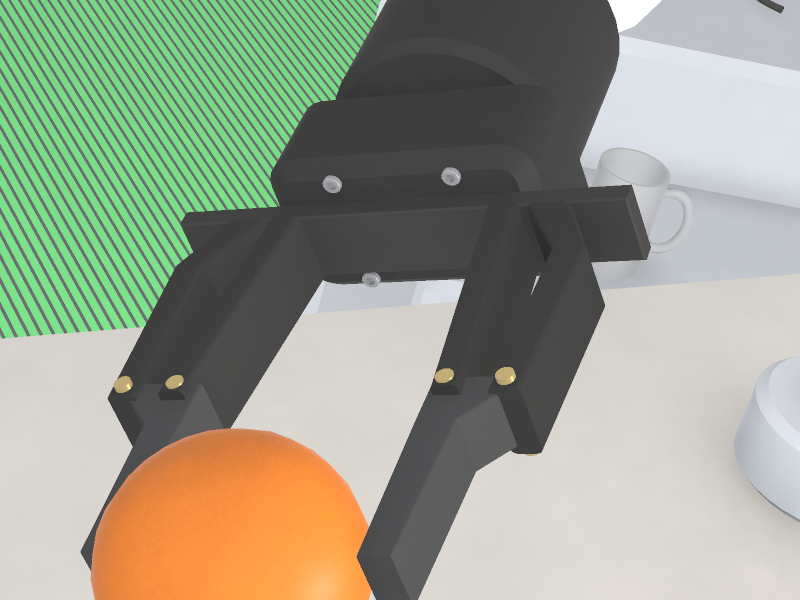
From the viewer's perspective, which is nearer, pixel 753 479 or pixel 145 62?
pixel 753 479

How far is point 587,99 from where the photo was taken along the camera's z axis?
589 millimetres

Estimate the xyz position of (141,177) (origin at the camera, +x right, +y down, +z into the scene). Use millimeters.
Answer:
(-316, -150, 2628)

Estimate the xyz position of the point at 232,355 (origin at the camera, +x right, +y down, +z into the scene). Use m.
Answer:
(-0.042, 0.014, 0.538)

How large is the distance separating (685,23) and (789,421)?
1.168 meters

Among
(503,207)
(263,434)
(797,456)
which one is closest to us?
(263,434)

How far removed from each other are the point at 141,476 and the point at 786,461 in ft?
1.353

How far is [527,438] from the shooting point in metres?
0.492

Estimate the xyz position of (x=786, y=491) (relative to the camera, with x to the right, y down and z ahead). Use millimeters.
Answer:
(149, 74, 826)

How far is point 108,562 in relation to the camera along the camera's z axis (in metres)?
0.456

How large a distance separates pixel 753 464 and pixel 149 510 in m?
0.429

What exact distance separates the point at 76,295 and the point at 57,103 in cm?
42.1

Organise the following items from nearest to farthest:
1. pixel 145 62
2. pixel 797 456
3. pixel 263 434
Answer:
pixel 263 434 < pixel 797 456 < pixel 145 62

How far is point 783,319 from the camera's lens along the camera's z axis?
0.955m

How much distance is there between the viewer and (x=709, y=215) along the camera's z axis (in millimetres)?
2258

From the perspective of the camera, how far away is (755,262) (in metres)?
2.199

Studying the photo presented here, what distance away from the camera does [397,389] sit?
0.841 metres

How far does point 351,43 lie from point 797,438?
2288 mm

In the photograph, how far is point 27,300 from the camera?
2.362 m

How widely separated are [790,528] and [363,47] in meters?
0.328

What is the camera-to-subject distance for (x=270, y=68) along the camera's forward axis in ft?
9.639

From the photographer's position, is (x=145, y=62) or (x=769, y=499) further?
(x=145, y=62)
